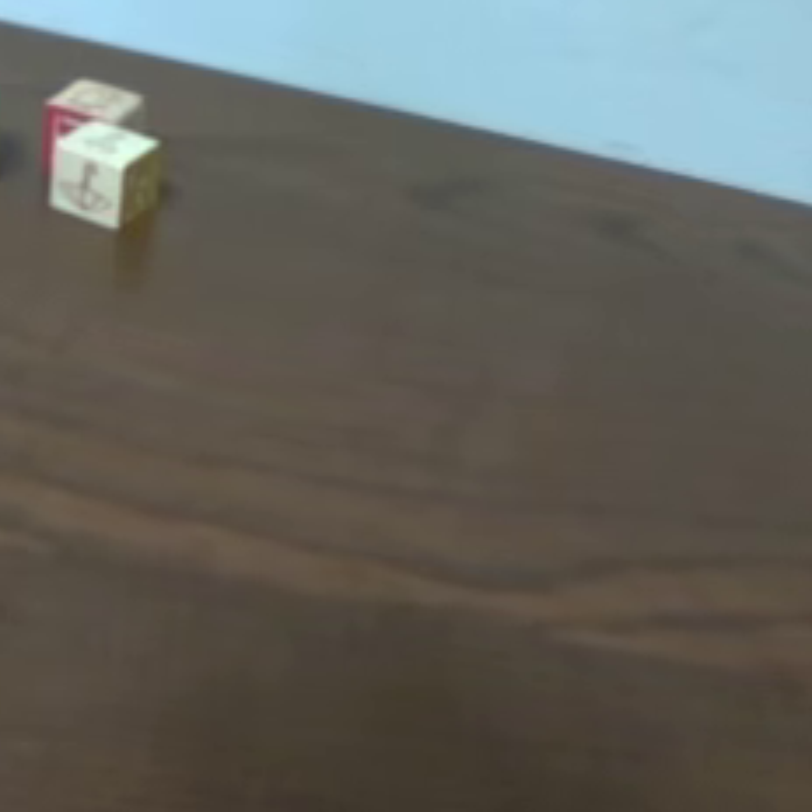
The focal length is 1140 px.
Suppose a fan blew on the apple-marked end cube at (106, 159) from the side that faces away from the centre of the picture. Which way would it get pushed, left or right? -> right
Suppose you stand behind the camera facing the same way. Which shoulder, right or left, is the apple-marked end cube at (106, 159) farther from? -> right
